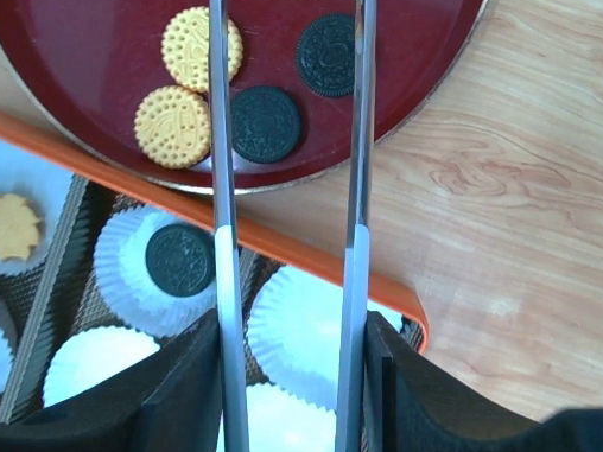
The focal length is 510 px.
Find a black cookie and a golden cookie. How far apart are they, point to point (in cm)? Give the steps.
Black cookie: at (262, 108), depth ≈ 29.7 cm
Golden cookie: at (171, 115), depth ≈ 30.5 cm
Difference in the image plane ≈ 5.6 cm
Depth difference = 30.5 − 29.7 = 0.8 cm
Straight-line distance = √(difference in the image plane² + depth difference²) = √(5.6² + 0.8²) = 5.7 cm
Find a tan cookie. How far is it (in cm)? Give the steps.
Position in the image: (7, 216)
Edge pixels: (7, 193), (11, 257)
Size in pixels = √((11 − 7)² + (257 − 193)²) = 64 px
Real size ≈ 4.0 cm
Depth = focal length × real size ÷ size in pixels = 510 × 4.0 ÷ 64 = 31.9 cm
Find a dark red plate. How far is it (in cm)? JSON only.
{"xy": [77, 20], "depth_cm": 31.1}
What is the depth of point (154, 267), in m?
0.321
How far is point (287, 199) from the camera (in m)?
0.321
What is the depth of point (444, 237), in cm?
31.6
